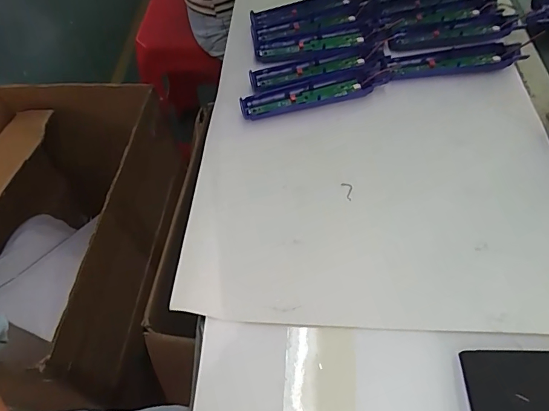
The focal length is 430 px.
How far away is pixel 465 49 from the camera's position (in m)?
0.556

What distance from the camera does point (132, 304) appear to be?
0.803m

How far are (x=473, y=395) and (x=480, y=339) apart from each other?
1.74 inches

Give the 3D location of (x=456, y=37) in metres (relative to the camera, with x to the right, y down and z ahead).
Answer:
(0.242, -0.224, 0.573)

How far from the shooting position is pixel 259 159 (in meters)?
0.468

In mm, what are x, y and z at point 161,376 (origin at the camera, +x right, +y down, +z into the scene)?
(-174, 265, 665)

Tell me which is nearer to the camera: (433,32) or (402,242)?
(402,242)

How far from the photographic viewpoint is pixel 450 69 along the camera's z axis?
53.3 centimetres

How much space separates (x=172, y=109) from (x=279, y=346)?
1035 millimetres

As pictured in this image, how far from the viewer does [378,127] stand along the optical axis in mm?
473

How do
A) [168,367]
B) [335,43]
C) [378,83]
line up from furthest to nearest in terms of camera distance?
[168,367] > [335,43] > [378,83]

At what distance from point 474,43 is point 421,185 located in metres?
0.259

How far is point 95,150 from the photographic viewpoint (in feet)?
3.414

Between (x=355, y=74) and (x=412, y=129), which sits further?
(x=355, y=74)

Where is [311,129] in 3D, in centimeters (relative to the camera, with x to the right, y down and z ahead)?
(4.1, -8.7, 48.6)

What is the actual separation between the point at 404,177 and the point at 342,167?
6.4 centimetres

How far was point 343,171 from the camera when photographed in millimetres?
447

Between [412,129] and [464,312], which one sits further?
[412,129]

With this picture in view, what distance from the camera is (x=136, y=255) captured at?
81.8 centimetres

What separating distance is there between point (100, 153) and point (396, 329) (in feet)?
2.960

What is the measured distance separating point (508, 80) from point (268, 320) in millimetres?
412

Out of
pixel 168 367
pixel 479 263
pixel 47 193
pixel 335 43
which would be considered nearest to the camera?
pixel 479 263

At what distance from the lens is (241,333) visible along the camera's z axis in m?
0.350
